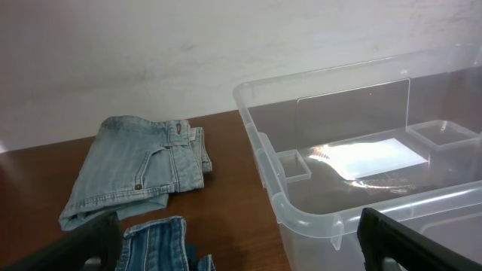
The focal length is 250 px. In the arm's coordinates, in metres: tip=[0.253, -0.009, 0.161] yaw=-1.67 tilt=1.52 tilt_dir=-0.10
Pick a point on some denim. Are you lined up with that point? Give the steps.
Denim: at (147, 162)
Spot straight below the gripper: below the image
Error right in the image: about -0.169 m
Error up in the image: about 0.257 m
Image right, in the arm's axes = (cos(yaw), sin(yaw)) = (cos(-1.67), sin(-1.67)) = (-0.099, -0.995)
Image up, in the arm's axes = (-sin(yaw), cos(yaw)) = (0.995, -0.099)
Move = error right * image right + error up * image up = -0.169 * (-0.099, -0.995) + 0.257 * (0.995, -0.099) = (0.272, 0.143) m
Target = tip + move = (0.253, -0.009) + (0.272, 0.143) = (0.525, 0.134) m
Distance to move = sqrt(0.272^2 + 0.143^2) = 0.307 m
Lined up (within 0.02 m)? 0.307 >= 0.02, so no
